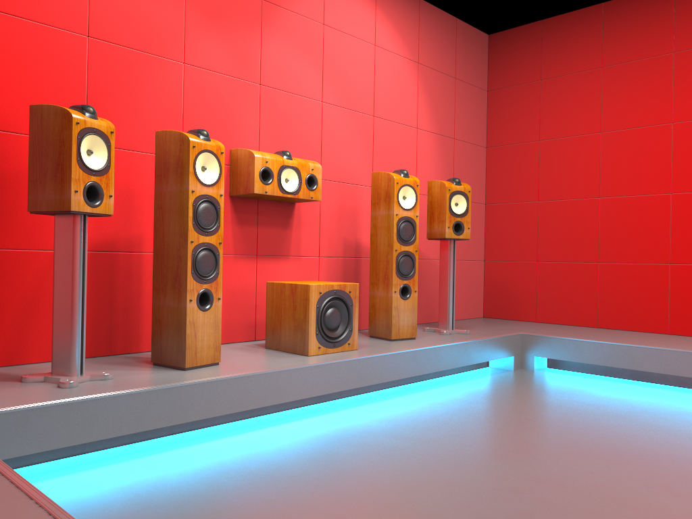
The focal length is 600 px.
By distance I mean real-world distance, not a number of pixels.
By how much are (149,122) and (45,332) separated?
1.13 meters

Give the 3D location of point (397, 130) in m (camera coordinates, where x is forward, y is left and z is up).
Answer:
(4.41, -0.38, 0.95)

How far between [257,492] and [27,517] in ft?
2.86

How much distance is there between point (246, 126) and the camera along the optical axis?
3441 millimetres

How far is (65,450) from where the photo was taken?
2.16m

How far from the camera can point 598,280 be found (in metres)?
4.60

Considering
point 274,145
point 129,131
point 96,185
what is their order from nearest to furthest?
1. point 96,185
2. point 129,131
3. point 274,145

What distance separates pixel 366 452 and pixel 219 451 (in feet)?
1.84

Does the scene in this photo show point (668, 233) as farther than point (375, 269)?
Yes

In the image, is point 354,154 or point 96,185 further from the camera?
point 354,154

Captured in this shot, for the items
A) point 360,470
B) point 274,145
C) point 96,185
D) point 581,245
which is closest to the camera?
point 360,470

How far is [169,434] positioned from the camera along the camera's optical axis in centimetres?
246

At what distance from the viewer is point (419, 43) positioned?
181 inches

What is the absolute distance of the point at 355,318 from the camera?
3.22 m

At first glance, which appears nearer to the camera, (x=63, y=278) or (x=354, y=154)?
(x=63, y=278)

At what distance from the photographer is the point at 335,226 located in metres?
3.96

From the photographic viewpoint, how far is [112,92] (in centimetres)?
288

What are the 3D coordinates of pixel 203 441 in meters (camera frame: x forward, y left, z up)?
(2.39, 0.57, -0.73)

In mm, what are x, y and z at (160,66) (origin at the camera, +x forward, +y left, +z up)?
(3053, 945, 983)

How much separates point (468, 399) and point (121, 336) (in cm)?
182

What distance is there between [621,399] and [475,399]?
31.9 inches

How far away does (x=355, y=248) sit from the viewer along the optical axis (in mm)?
4101

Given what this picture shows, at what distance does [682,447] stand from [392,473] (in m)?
1.26
